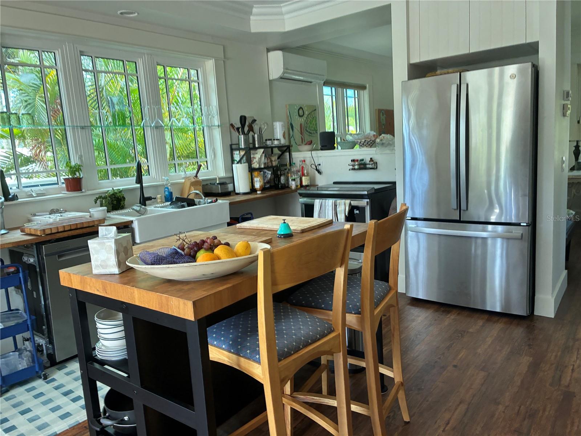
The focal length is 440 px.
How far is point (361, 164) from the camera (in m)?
4.509
